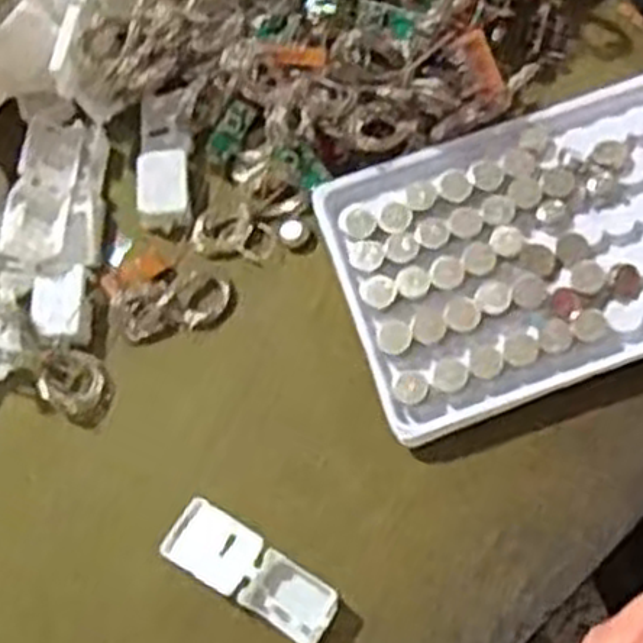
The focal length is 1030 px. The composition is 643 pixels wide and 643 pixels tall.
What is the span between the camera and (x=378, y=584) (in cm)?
31.6

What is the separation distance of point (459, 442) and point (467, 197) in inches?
3.19

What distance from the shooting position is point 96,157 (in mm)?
377

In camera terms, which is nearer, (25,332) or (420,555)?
(420,555)

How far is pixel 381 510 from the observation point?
1.062 feet

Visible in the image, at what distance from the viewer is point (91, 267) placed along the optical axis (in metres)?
0.367

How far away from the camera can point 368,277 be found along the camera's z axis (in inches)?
13.30

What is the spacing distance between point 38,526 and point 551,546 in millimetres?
161

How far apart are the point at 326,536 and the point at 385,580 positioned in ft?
0.075

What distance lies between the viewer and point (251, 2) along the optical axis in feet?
1.228

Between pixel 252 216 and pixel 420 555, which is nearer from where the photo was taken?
pixel 420 555

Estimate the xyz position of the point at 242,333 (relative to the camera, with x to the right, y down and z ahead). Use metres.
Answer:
(-0.026, 0.004, 0.352)

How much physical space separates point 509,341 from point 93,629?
154 mm

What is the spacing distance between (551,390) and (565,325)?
2.1 centimetres

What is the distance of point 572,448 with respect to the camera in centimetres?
32.2

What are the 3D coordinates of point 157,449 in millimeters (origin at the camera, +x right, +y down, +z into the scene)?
(-52, 41, 341)

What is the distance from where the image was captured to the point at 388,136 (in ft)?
1.166

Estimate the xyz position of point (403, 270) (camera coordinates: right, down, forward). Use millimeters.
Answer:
(27, -17, 335)

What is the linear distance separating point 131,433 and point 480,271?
0.410 ft

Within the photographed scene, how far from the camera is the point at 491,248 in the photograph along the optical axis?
0.334 metres
